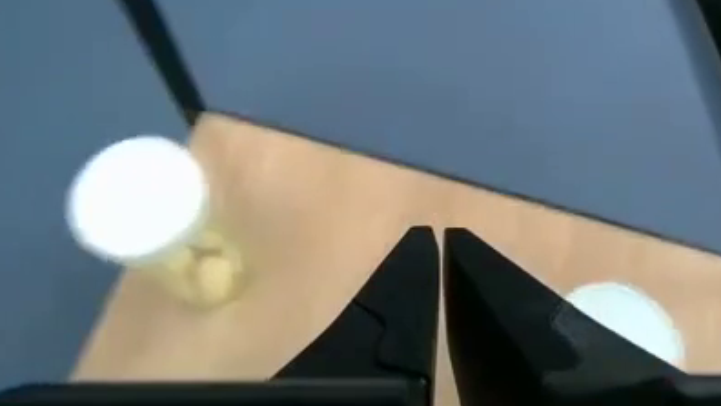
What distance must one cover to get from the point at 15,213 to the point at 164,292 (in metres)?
0.095

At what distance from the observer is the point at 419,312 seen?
0.074 meters

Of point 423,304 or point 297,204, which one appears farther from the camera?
point 297,204

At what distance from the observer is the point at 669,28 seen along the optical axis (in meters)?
0.259

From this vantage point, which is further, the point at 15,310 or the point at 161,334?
the point at 15,310

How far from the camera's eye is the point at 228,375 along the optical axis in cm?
16.5

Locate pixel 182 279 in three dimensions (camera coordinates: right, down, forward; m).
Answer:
(-0.044, 0.019, 0.153)

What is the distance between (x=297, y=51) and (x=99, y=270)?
11.6cm

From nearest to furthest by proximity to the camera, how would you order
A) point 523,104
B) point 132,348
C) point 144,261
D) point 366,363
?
point 366,363 < point 144,261 < point 132,348 < point 523,104

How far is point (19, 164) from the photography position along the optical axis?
236mm

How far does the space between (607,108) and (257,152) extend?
0.492ft

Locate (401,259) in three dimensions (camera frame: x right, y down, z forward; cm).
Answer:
(0.6, 0.8, 9.1)

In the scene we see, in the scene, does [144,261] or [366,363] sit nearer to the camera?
[366,363]

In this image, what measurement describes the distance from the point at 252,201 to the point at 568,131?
0.136 metres

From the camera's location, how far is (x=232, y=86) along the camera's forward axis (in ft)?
0.810

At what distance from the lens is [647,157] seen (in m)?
0.236

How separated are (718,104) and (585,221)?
118 millimetres

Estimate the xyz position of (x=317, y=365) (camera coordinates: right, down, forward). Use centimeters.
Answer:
(-0.4, 1.6, 6.2)

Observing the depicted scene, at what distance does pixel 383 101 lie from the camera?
0.805 feet

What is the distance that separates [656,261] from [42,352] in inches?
8.00

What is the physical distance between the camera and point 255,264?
17.6cm

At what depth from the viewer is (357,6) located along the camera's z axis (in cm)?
26.1

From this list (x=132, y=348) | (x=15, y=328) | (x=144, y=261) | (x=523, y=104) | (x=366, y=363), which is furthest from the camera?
(x=523, y=104)
